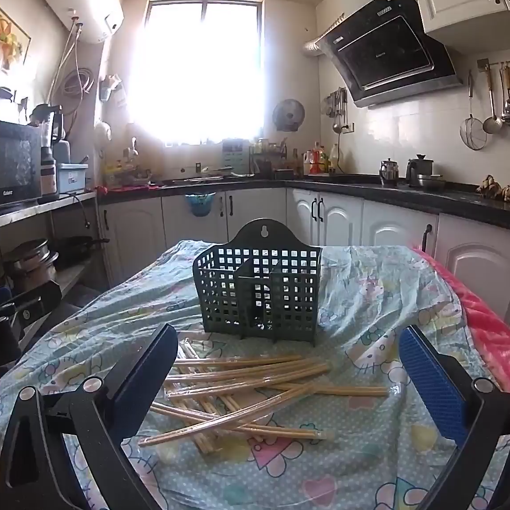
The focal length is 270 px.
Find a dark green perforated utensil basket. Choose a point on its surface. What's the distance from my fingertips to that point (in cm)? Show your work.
Where the fingertips would meet: pixel (291, 327), depth ~ 12.9 cm
Dark green perforated utensil basket: pixel (258, 282), depth ~ 35.4 cm
Ahead = object depth - fingertip depth = 35.4 - 12.9 = 22.5 cm
Right of the fingertips ~ -4.1 cm
Down from the fingertips ~ 0.2 cm
Distance = sqrt(ahead**2 + right**2 + down**2) = sqrt(22.5**2 + (-4.1)**2 + 0.2**2) = 22.9 cm
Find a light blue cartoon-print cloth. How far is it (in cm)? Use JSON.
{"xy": [358, 312], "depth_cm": 44.4}
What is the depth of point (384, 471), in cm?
16.6
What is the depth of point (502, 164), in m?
0.88
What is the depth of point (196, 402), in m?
0.26
